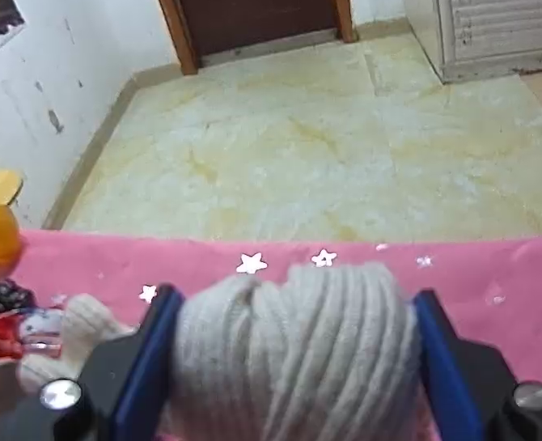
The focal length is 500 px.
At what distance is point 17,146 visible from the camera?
60.47 inches

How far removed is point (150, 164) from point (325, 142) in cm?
69.2

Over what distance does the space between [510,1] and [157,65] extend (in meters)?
1.75

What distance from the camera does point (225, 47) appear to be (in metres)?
2.44

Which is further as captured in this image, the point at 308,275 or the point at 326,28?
the point at 326,28

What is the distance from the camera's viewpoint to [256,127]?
1908mm

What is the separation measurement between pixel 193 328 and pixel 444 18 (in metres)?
1.83

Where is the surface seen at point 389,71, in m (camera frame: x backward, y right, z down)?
(-1.997, 0.499, -0.626)

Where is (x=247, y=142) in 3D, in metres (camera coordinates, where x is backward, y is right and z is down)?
(-1.843, -0.087, -0.292)

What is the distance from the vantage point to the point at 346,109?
1.85 meters

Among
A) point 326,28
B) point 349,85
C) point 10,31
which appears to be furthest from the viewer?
point 326,28

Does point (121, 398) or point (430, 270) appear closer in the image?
point (121, 398)

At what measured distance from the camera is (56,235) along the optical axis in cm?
33.8

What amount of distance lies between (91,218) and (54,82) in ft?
1.90

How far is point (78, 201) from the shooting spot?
6.072ft

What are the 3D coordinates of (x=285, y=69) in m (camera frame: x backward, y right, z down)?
(-2.241, 0.063, -0.701)

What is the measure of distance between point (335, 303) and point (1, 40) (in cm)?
177.2

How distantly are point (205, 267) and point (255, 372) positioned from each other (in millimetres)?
181

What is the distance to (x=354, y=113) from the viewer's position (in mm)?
1815

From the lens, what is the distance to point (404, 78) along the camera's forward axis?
1.92 meters

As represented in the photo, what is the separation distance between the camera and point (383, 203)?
141.2cm

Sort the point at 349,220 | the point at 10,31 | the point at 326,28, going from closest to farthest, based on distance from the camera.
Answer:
1. the point at 349,220
2. the point at 10,31
3. the point at 326,28

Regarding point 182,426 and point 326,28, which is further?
point 326,28
